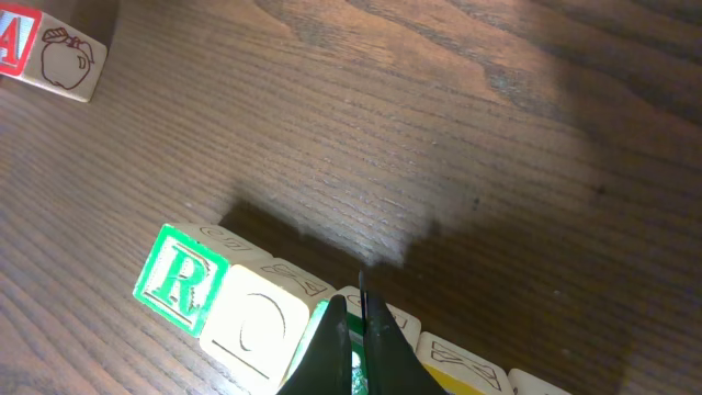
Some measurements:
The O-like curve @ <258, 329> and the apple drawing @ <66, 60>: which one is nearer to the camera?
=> O-like curve
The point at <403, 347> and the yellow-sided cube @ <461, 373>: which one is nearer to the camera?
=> point at <403, 347>
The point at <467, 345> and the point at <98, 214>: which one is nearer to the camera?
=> point at <467, 345>
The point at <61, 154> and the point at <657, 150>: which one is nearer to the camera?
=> point at <657, 150>
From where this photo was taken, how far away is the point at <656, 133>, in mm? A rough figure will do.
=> 111
